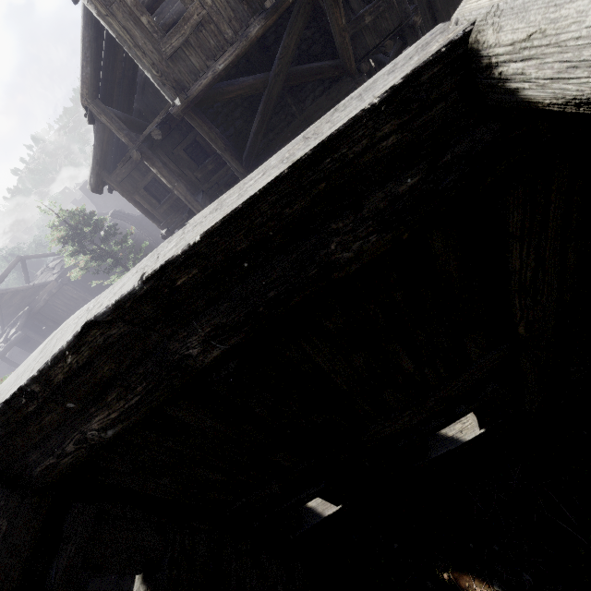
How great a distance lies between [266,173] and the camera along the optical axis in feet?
5.10

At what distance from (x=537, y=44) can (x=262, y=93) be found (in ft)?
34.0

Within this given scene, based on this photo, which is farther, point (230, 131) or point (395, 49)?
point (395, 49)

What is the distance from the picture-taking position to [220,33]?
6.95 metres

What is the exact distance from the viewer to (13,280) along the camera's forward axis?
42219 mm

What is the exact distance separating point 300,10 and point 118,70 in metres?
8.08

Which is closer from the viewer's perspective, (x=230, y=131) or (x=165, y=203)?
(x=230, y=131)

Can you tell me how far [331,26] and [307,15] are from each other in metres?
1.07

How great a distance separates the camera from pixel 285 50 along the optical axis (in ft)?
25.7

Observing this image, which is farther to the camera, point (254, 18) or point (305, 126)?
point (305, 126)

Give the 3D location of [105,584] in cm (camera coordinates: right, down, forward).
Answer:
(-280, 427, 436)

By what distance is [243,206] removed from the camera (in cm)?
147

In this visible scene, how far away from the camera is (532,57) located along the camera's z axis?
104cm

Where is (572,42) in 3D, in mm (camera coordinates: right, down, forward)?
(853, -782, 911)

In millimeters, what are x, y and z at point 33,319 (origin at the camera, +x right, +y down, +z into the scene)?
(-23893, 2149, 26969)

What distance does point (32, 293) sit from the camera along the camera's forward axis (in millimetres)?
25609

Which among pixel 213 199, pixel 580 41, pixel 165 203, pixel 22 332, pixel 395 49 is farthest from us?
pixel 22 332

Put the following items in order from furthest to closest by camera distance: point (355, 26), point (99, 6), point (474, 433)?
point (355, 26) → point (99, 6) → point (474, 433)

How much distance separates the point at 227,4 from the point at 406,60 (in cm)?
784

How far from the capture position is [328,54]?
365 inches

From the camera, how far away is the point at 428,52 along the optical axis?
130 cm

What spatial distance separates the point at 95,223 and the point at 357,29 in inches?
728

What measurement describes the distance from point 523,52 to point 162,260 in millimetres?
1738
